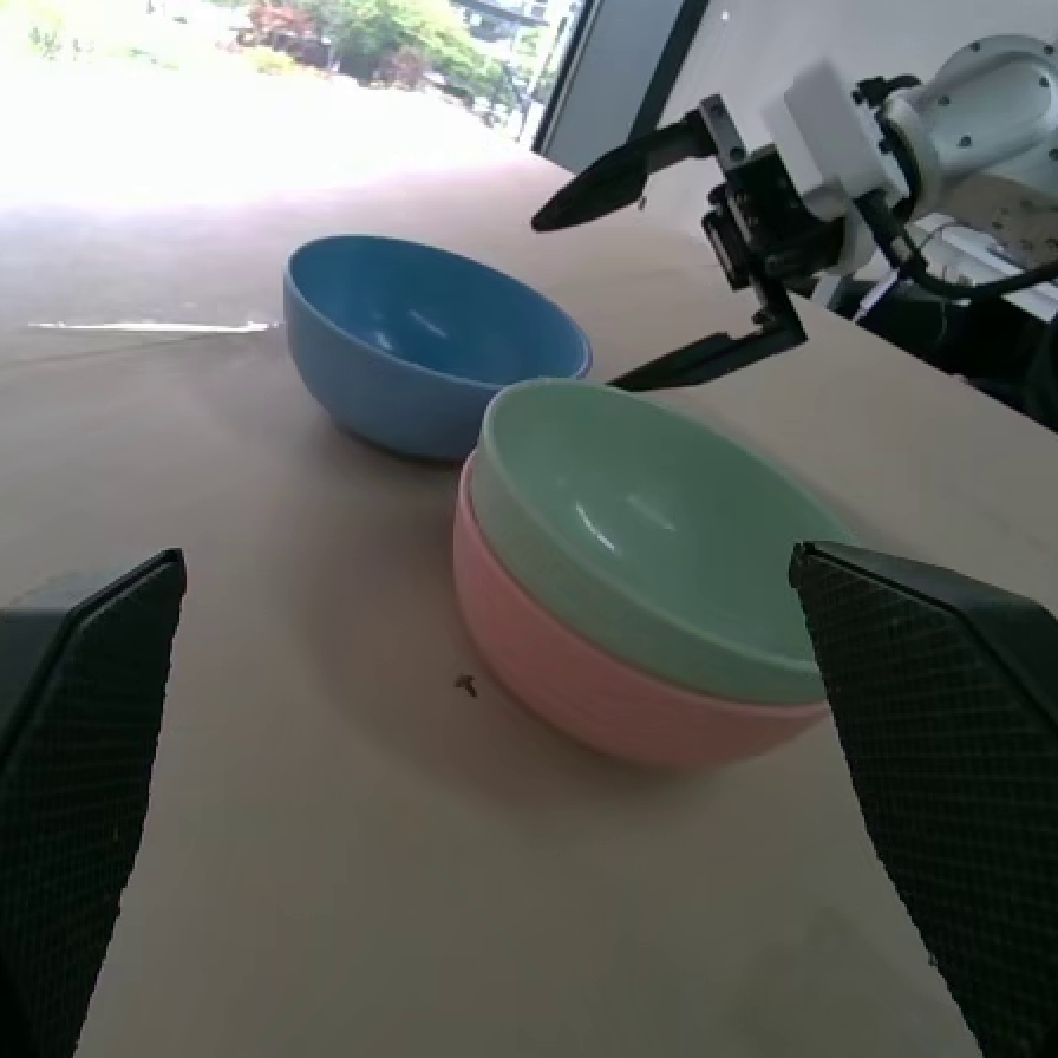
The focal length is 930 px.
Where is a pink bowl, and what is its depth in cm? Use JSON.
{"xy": [612, 704], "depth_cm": 24.1}
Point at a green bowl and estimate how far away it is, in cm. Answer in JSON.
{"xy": [634, 520], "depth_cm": 34.6}
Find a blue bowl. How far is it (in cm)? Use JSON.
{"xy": [409, 331], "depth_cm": 44.8}
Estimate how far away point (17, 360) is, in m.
0.37
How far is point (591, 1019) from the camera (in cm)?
20.6
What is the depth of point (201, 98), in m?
0.75
